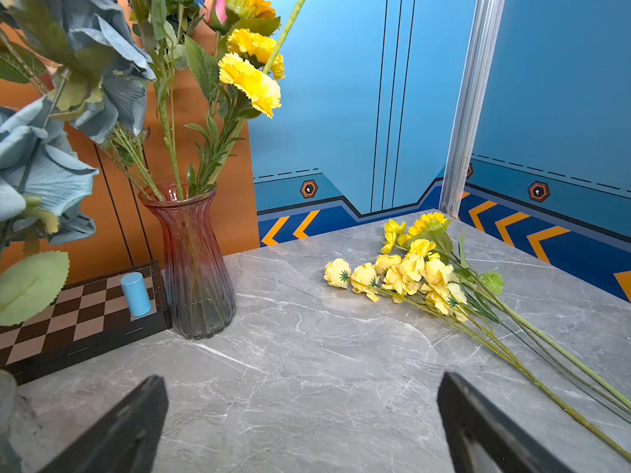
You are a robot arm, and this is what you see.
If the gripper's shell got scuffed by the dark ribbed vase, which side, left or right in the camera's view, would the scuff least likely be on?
right
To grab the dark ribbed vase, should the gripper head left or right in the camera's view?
left
